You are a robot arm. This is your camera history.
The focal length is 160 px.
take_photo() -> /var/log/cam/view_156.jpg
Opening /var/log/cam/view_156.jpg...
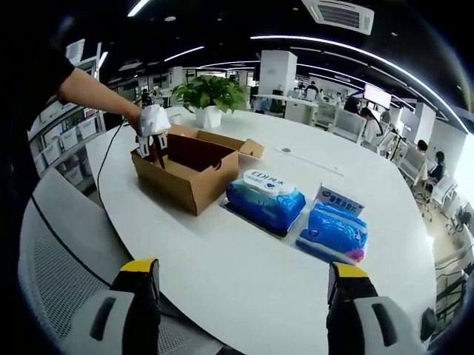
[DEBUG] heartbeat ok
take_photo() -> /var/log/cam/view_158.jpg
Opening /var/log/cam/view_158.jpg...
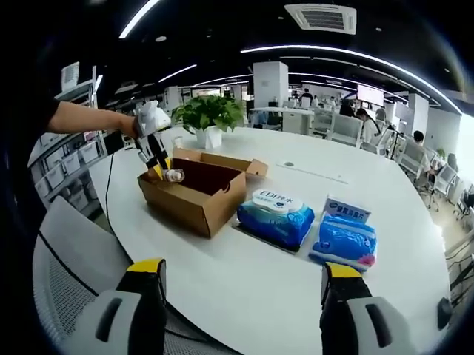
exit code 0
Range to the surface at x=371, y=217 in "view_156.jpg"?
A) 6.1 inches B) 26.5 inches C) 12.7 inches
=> C
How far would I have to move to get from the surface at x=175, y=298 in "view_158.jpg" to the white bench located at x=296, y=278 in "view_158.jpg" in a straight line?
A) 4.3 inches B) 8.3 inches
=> B
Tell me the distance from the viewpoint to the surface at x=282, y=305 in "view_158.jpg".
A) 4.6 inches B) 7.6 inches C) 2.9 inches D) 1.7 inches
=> B
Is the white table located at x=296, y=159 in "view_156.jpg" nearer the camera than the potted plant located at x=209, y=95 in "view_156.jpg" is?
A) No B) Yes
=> B
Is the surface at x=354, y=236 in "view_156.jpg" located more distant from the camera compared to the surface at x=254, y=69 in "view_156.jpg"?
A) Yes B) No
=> B
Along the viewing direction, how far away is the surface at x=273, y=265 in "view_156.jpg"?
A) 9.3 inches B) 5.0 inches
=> A
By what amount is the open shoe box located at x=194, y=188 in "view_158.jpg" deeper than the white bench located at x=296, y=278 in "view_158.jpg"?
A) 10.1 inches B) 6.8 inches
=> A
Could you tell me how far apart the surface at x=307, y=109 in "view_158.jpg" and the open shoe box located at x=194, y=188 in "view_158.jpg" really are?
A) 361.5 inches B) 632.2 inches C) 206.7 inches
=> C
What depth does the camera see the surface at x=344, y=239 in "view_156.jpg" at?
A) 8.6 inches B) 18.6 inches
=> A
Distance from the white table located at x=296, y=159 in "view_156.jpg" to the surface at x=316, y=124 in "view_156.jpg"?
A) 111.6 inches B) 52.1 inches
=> A
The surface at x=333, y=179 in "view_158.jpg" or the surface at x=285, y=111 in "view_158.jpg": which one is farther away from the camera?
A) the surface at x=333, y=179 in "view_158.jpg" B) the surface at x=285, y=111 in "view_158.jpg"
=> B
